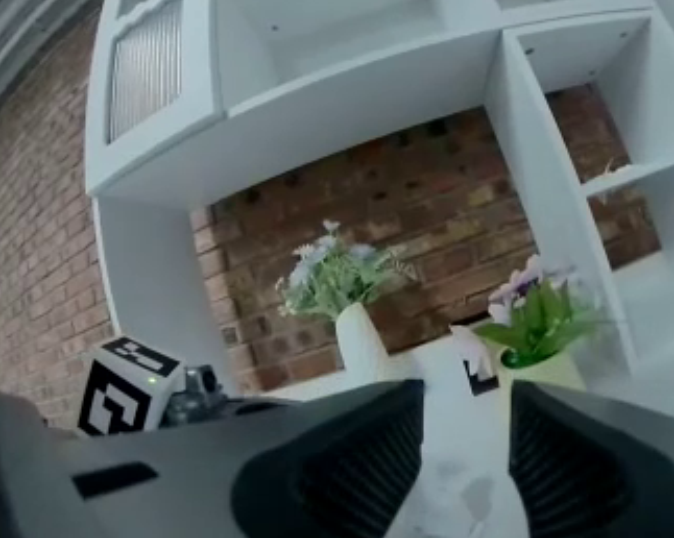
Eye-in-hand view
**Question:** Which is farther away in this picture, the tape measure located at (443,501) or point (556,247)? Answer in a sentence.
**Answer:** That would be point (556,247).

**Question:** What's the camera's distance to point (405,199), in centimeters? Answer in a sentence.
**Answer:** That's 65.7cm.

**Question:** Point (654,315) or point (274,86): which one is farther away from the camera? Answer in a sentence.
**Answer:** I'd go with point (274,86).

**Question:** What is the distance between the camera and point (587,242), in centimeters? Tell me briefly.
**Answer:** Approximately 29.5cm.

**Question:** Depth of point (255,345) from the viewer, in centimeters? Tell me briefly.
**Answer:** About 79.0cm.

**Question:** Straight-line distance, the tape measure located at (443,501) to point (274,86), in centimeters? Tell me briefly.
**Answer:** Straight line: 75.8cm.

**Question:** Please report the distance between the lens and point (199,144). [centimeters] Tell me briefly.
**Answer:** Close to 48.2cm.

